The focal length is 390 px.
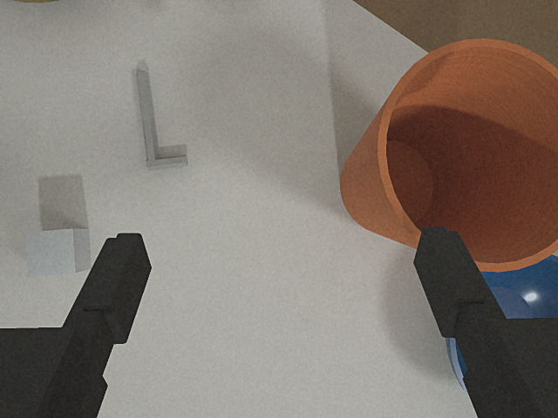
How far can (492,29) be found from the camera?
24.7cm

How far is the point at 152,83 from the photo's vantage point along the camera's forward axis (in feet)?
0.723

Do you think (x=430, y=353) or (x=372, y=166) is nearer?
(x=372, y=166)

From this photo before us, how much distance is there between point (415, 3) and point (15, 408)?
27.1cm

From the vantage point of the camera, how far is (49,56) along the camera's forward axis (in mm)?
215

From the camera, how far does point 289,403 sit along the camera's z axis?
0.218 meters

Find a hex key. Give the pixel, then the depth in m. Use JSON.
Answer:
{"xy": [150, 129], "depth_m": 0.213}

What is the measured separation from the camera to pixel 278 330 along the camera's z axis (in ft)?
0.720

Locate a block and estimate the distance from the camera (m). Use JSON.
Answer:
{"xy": [57, 252], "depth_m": 0.189}

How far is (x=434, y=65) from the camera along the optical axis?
0.145 m

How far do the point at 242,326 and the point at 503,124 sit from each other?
16.4cm

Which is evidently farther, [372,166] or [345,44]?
[345,44]

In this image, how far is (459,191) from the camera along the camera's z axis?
8.22 inches

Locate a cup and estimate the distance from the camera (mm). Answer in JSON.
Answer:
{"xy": [465, 155], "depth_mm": 202}

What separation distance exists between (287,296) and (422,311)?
0.264ft

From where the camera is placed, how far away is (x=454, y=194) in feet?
0.694

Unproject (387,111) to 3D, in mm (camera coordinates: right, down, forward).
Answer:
(37, -34, 135)

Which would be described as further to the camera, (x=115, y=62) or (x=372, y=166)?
(x=115, y=62)

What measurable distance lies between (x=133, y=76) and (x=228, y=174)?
0.077 metres

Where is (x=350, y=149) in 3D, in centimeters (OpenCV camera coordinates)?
(4.2, -3.5, 23.1)
